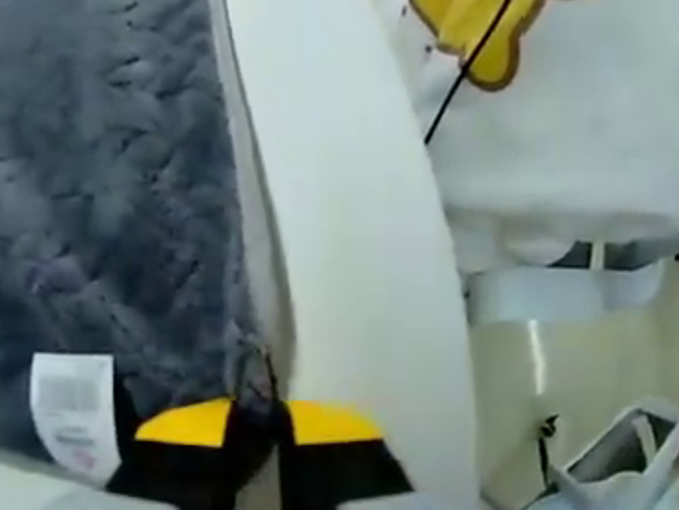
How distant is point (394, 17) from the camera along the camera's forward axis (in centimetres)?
34.0

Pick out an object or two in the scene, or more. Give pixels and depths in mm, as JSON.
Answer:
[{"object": "dark grey plush towel", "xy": [43, 149], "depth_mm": 136}, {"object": "white table", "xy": [342, 186], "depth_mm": 156}, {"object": "white care label", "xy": [73, 414], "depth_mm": 108}]

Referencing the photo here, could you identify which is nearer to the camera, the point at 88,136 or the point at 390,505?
the point at 390,505

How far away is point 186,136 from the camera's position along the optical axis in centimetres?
15.0

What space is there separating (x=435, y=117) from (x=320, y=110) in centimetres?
18.9

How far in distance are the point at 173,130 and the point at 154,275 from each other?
6.5 centimetres

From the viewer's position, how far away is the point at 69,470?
0.352 ft

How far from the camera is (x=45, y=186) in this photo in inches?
5.22

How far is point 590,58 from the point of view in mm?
205

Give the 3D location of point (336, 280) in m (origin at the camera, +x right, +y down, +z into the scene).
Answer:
(-0.001, 0.010, 0.146)

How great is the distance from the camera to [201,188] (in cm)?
14.6

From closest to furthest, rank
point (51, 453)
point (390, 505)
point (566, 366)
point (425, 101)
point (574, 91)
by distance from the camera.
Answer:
point (390, 505)
point (51, 453)
point (574, 91)
point (425, 101)
point (566, 366)

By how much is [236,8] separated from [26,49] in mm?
123

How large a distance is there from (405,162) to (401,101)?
1.29 inches

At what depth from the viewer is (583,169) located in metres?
0.245

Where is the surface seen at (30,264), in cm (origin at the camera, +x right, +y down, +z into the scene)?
(-12.6, 0.7, 12.5)

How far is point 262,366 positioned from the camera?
0.121 metres

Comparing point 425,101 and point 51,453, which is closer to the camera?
point 51,453
